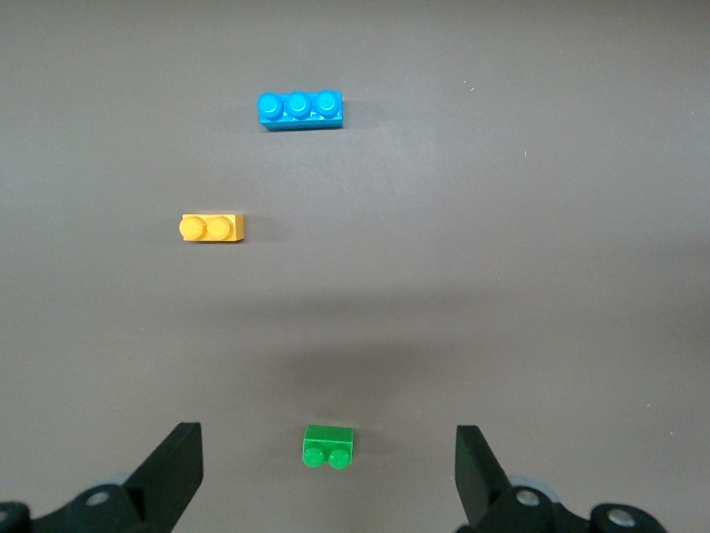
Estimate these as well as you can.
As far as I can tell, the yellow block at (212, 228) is 49.3 centimetres from the camera.
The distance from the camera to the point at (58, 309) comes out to 55.5 centimetres.
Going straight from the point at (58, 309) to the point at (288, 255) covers 31.0 centimetres.
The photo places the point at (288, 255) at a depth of 54.9 centimetres.
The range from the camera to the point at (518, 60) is 51.9 centimetres.
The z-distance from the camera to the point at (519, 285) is 55.8 centimetres.
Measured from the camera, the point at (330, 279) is 55.4 centimetres away.
